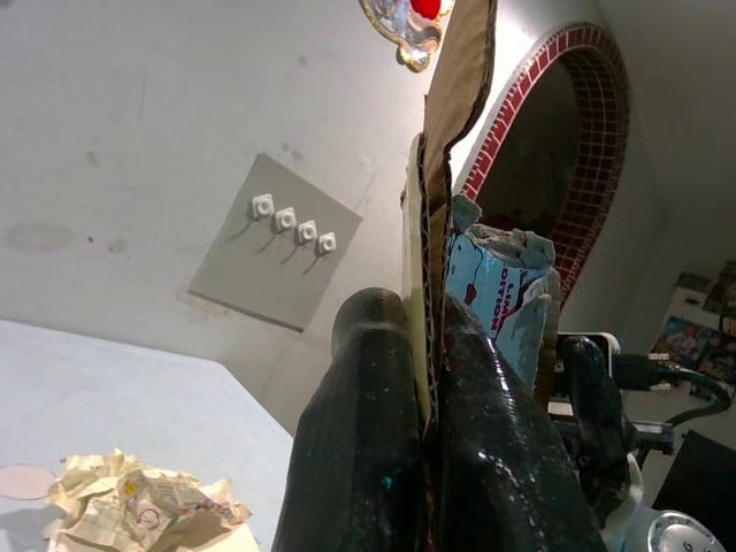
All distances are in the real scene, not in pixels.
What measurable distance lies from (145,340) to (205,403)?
0.198 meters

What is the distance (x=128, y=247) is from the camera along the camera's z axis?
80.2cm

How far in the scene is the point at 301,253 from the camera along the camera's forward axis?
1018 millimetres

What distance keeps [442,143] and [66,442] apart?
55.2 cm

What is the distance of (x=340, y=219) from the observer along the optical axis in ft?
3.504

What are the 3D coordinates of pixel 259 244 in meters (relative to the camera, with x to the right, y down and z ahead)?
(-0.230, -0.061, 0.940)

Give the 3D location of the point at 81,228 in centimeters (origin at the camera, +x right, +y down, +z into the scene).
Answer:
(-47.4, -7.5, 75.1)

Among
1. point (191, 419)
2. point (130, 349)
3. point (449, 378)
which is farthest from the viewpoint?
point (130, 349)

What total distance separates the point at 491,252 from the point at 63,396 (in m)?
0.599

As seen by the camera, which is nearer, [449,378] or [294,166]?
[449,378]

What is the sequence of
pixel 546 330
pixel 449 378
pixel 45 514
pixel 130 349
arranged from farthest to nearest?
pixel 130 349 → pixel 45 514 → pixel 546 330 → pixel 449 378

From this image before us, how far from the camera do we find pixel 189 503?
38.2 cm

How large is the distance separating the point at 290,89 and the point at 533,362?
0.853 m

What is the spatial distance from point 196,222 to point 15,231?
0.267 m

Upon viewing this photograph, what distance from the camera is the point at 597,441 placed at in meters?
0.230

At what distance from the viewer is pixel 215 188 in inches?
33.73

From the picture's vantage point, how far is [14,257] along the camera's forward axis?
2.297 feet

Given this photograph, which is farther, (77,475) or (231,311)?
(231,311)

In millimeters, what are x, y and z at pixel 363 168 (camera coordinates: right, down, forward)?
(-22, -243, 1073)

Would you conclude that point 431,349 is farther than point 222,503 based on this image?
No

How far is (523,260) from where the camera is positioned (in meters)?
0.171

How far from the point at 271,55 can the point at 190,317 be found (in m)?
0.514

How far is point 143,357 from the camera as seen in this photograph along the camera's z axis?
81.7cm
